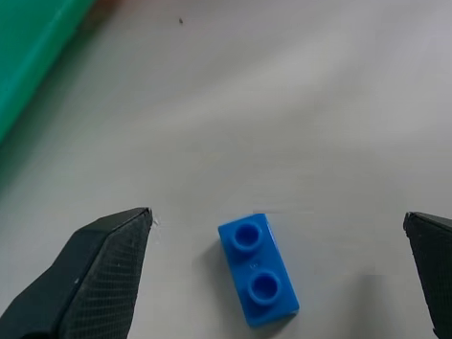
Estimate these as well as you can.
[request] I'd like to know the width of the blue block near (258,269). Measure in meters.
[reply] 0.017 m
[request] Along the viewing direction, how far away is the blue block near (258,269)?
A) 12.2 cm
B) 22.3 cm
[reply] A
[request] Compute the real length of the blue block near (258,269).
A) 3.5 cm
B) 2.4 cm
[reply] A
